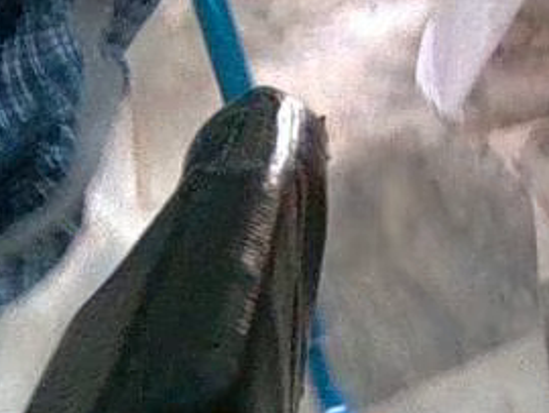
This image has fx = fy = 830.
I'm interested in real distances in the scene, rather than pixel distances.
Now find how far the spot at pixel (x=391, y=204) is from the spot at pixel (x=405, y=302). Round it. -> 14 centimeters
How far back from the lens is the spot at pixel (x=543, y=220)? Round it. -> 121 centimeters
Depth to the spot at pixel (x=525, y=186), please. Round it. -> 122 centimeters
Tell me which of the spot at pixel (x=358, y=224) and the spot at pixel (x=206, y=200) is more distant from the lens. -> The spot at pixel (x=358, y=224)
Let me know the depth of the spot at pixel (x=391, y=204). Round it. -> 111 centimeters
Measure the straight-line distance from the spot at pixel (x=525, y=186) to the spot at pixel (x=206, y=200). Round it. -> 121 centimeters
